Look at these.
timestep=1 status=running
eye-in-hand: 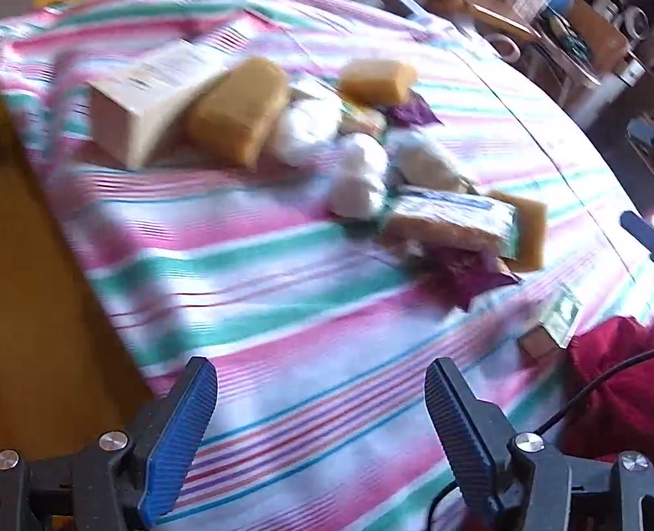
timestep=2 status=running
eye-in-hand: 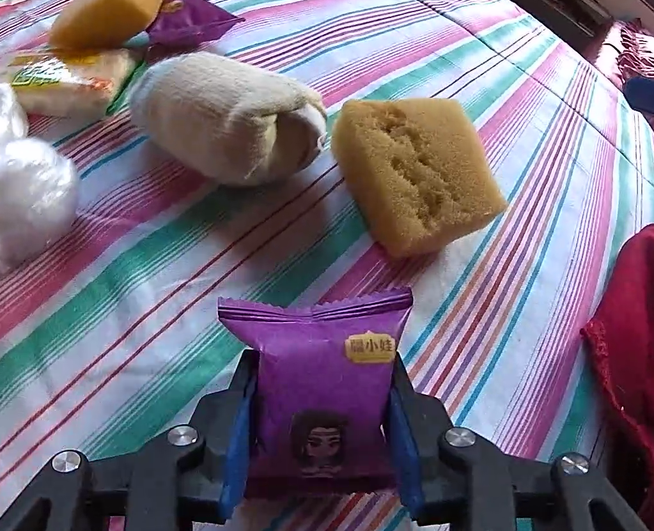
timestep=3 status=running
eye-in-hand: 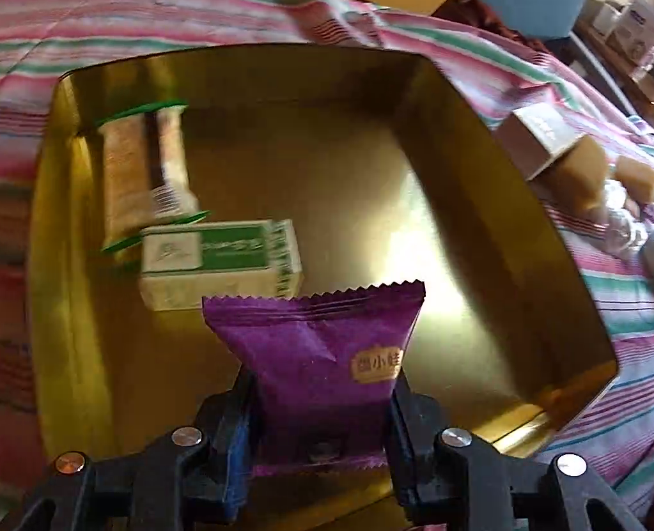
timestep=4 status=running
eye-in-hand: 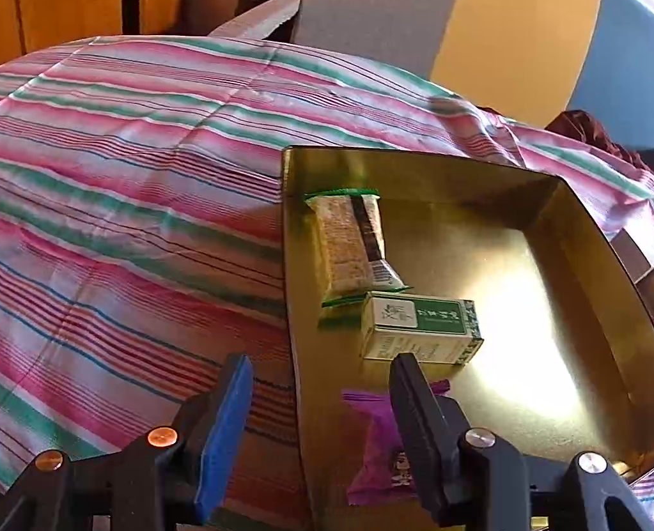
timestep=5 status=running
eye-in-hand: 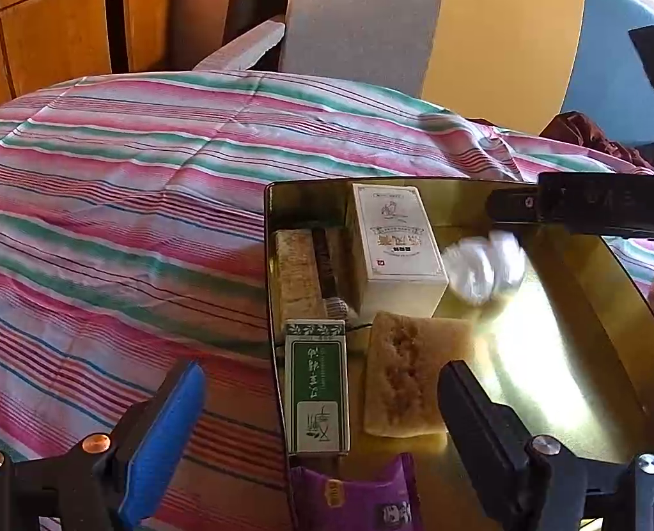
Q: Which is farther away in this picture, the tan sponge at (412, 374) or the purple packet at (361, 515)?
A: That's the tan sponge.
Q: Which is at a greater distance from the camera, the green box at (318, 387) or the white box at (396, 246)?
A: The white box is the farther one.
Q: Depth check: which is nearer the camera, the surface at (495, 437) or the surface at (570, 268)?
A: It's the surface at (495, 437).
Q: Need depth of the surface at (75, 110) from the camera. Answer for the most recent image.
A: Approximately 44.8 cm.
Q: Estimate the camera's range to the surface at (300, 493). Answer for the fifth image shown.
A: Somewhere near 15.1 cm.
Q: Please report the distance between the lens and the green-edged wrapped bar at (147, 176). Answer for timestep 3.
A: 18.9 cm, roughly.
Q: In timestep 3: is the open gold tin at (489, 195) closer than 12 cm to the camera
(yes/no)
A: no
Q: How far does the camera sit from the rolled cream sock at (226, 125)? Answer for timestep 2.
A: I'd estimate 12.7 cm.
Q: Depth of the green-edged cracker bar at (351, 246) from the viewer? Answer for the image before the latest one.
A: About 26.1 cm.
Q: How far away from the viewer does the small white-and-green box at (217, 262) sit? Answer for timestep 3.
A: 16.7 cm from the camera.
